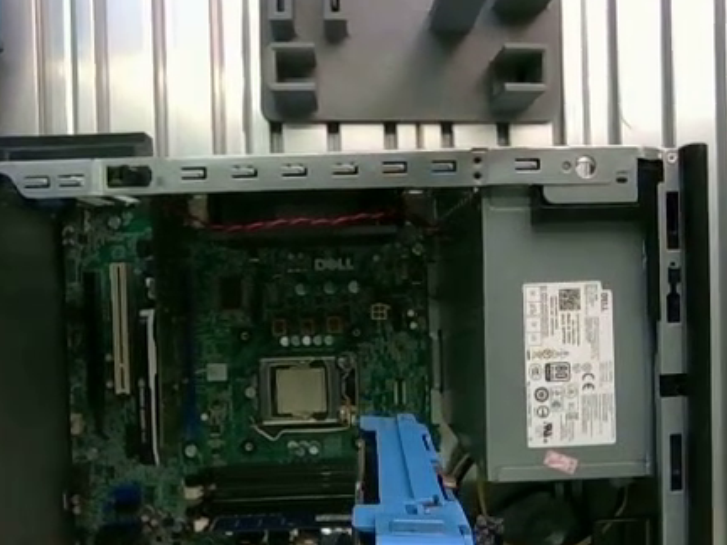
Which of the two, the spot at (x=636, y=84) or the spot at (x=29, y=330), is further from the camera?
spot at (x=636, y=84)
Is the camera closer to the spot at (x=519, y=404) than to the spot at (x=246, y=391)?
Yes
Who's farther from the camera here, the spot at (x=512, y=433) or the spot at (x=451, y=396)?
spot at (x=451, y=396)
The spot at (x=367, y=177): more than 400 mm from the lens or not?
No
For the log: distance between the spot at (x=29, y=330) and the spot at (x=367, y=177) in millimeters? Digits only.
221
